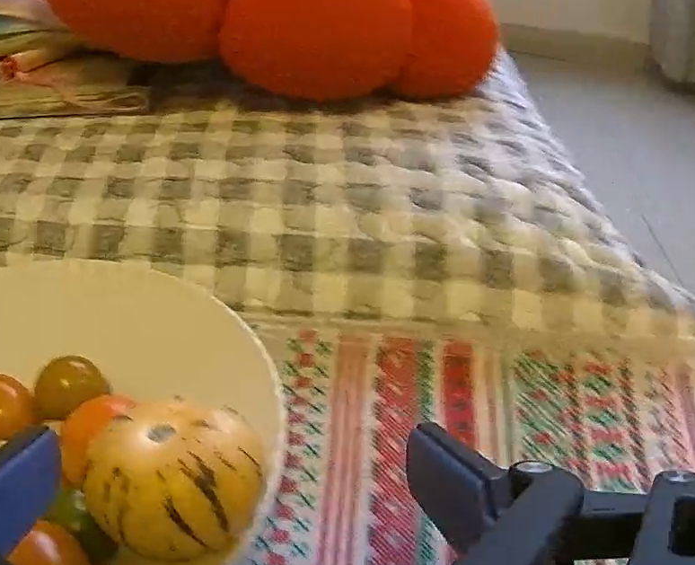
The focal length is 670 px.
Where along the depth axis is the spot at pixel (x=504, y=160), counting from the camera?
It's 14.1 inches away.
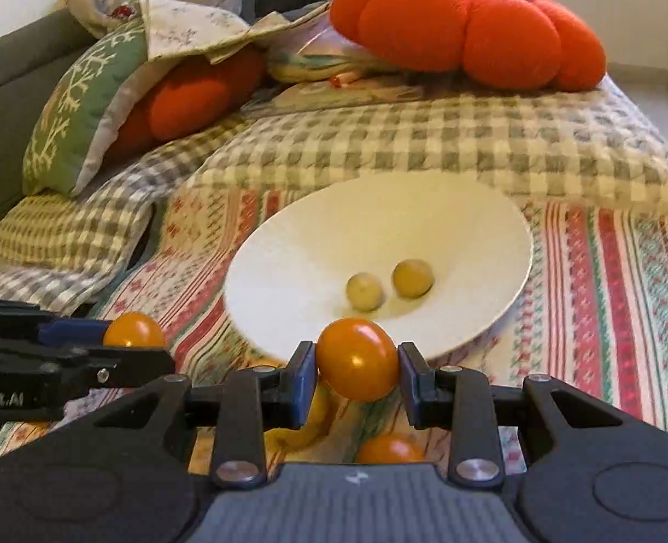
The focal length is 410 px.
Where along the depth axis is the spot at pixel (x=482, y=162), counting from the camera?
It's 12.7 inches away.
